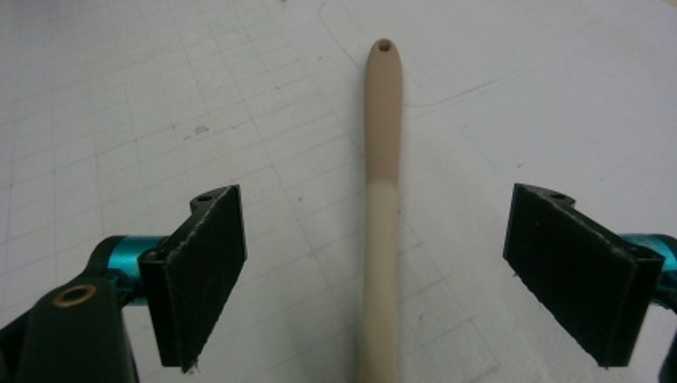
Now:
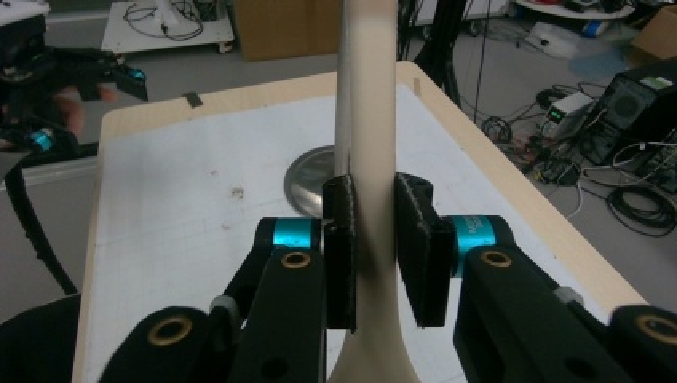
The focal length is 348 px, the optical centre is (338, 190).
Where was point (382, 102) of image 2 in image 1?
moved
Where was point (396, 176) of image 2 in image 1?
on the gripper
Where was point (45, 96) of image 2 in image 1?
out of view
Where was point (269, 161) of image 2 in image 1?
out of view
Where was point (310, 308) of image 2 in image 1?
on the gripper
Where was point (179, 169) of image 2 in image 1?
out of view
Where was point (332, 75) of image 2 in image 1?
out of view
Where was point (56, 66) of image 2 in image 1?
out of view
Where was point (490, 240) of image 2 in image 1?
on the gripper
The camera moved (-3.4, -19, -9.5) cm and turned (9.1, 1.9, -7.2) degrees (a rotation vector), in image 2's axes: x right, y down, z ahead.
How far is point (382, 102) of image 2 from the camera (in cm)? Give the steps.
Match in image 1: it moved, so can't triangulate
Estimated depth ~ 9.6 cm
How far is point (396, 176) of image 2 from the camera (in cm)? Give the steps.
Match in image 1: it moves with the camera, so can't triangulate
Estimated depth ~ 10.5 cm
